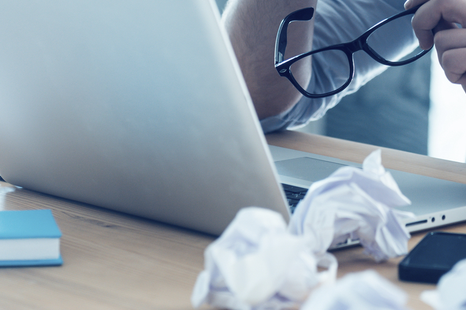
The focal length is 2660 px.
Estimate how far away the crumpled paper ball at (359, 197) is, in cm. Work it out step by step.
Endpoints: (291, 217), (414, 217)
True size ≈ 10.4 cm
Size in the image = 414 - 291 = 123 px
Depth = focal length × true size / size in the image = 2660 × 10.4 / 123 = 224.9 cm
